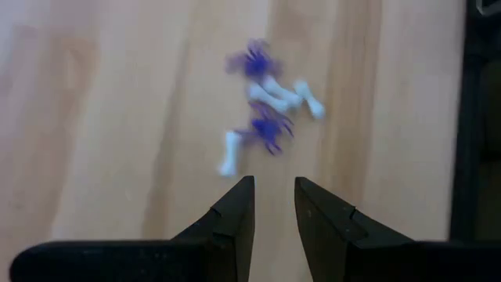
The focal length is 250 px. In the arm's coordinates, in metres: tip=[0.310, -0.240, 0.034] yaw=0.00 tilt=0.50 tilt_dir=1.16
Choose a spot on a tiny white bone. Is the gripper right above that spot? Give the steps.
Tiny white bone: pixel (272, 86)
Going straight down, the gripper lands at: (256, 183)
Offset right in the image ≈ 0.009 m
Offset up in the image ≈ 0.056 m
Image right, in the arm's axes = (cos(yaw), sin(yaw)) = (cos(0.00), sin(0.00)) = (1.000, 0.000)
Image up, in the arm's axes = (-sin(yaw), cos(yaw)) = (0.000, 1.000)
Move = offset right × image right + offset up × image up = 0.009 × (1.000, 0.000) + 0.056 × (0.000, 1.000) = (0.009, 0.056) m
New position = tip + move = (0.310, -0.240) + (0.009, 0.056) = (0.319, -0.184) m
Distance to move = √(0.009² + 0.056²) = 0.057 m
Lined up (within 0.02 m)? 0.057 ≥ 0.02, so no
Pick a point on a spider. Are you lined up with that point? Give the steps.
Spider: pixel (268, 124)
Going straight down, the gripper lands at: (256, 183)
Offset right in the image ≈ 0.007 m
Offset up in the image ≈ 0.034 m
Image right, in the arm's axes = (cos(yaw), sin(yaw)) = (cos(0.00), sin(0.00)) = (1.000, 0.000)
Image up, in the arm's axes = (-sin(yaw), cos(yaw)) = (0.000, 1.000)
Move = offset right × image right + offset up × image up = 0.007 × (1.000, 0.000) + 0.034 × (0.000, 1.000) = (0.007, 0.034) m
New position = tip + move = (0.310, -0.240) + (0.007, 0.034) = (0.317, -0.206) m
Distance to move = √(0.007² + 0.034²) = 0.035 m
Lined up (within 0.02 m)? 0.035 ≥ 0.02, so no
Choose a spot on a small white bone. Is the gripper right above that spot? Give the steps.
Small white bone: pixel (317, 109)
Going straight down, the gripper lands at: (256, 183)
Offset right in the image ≈ 0.036 m
Offset up in the image ≈ 0.043 m
Image right, in the arm's axes = (cos(yaw), sin(yaw)) = (cos(0.00), sin(0.00)) = (1.000, 0.000)
Image up, in the arm's axes = (-sin(yaw), cos(yaw)) = (0.000, 1.000)
Move = offset right × image right + offset up × image up = 0.036 × (1.000, 0.000) + 0.043 × (0.000, 1.000) = (0.036, 0.043) m
New position = tip + move = (0.310, -0.240) + (0.036, 0.043) = (0.346, -0.197) m
Distance to move = √(0.036² + 0.043²) = 0.056 m
Lined up (within 0.02 m)? 0.056 ≥ 0.02, so no
